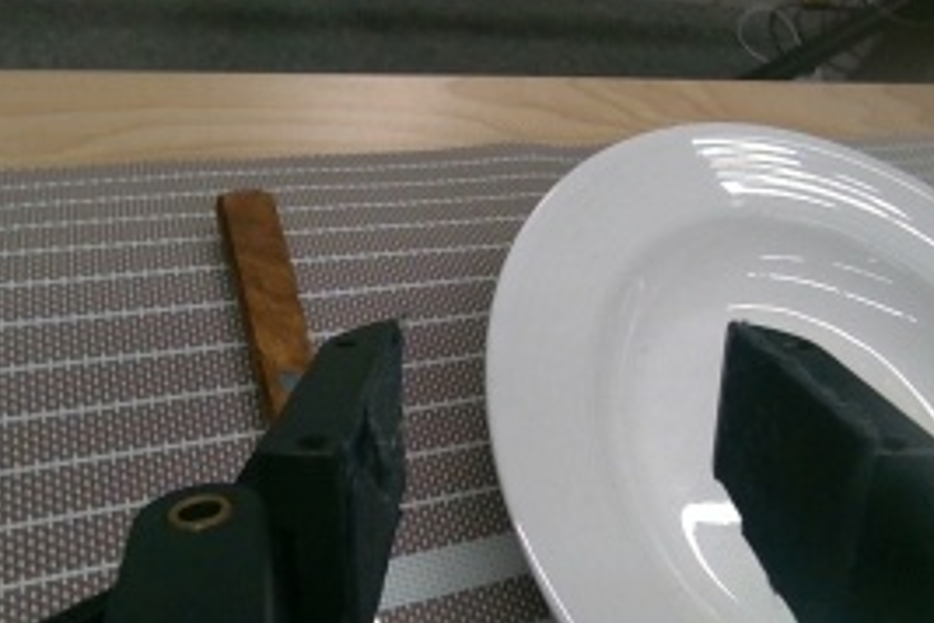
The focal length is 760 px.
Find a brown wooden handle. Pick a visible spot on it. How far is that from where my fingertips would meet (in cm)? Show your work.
Where the fingertips would meet: at (554, 384), depth ≈ 11.2 cm
Brown wooden handle: at (267, 292), depth ≈ 19.7 cm
Ahead = object depth − fingertip depth = 19.7 − 11.2 = 8.5 cm
Right of the fingertips ≈ -6.7 cm
Down from the fingertips ≈ -2.3 cm
Distance = √(ahead² + right² + down²) = √(8.5² + (-6.7)² + (-2.3)²) = 11.1 cm
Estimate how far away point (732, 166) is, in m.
0.23
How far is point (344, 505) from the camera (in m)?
0.07
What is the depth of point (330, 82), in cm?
28.3
